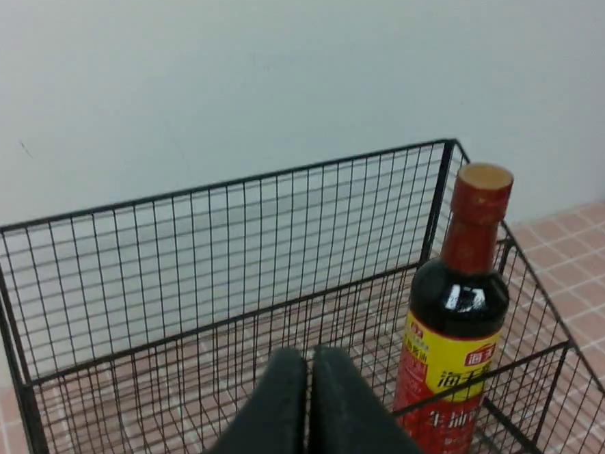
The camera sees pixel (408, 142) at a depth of 0.634 meters.
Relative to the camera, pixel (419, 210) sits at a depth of 0.661 meters.
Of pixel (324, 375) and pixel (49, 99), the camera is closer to pixel (324, 375).
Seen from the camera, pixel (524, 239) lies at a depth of 0.816 meters.
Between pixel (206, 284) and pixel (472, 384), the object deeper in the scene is pixel (206, 284).
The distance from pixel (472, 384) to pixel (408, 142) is 0.304 meters.
